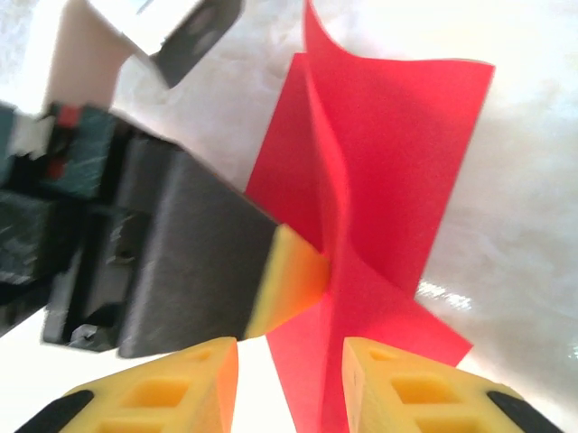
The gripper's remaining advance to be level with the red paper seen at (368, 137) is 8.5 centimetres.
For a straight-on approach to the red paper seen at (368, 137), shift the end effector 3.4 centimetres right and 3.8 centimetres up.
